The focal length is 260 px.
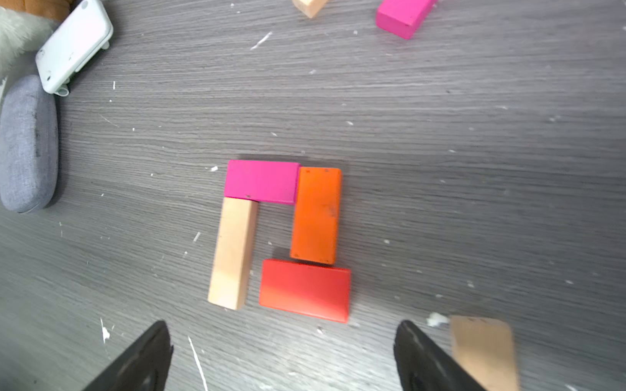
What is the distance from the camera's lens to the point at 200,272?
208 millimetres

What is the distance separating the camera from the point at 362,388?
0.168m

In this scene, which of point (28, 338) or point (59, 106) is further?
point (59, 106)

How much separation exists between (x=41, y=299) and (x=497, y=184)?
0.427 metres

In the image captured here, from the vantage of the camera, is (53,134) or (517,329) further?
(53,134)

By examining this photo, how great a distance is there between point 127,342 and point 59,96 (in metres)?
0.303

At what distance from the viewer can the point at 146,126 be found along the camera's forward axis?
247 millimetres

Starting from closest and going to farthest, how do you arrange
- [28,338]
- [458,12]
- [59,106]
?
[458,12] < [28,338] < [59,106]

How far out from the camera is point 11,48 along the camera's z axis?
257 mm

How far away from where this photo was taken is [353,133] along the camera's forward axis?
19.2 centimetres

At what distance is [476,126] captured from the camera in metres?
0.172

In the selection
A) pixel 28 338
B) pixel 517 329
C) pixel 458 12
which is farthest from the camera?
pixel 28 338

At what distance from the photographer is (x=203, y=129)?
0.227 meters

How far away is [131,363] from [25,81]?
0.400 m

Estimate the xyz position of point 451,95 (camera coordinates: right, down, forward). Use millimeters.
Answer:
(91, -62, 178)

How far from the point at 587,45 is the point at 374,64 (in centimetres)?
11.8

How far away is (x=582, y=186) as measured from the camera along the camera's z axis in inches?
6.13

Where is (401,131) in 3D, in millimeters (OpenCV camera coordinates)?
(60, -42, 183)

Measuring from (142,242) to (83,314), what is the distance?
3.73 inches

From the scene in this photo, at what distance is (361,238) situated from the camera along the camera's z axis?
0.180 meters

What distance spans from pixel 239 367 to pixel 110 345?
13.4 centimetres

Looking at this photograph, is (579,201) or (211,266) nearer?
(579,201)

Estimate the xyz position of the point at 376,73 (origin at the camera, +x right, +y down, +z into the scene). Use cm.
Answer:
(4.6, -8.5, 19.4)
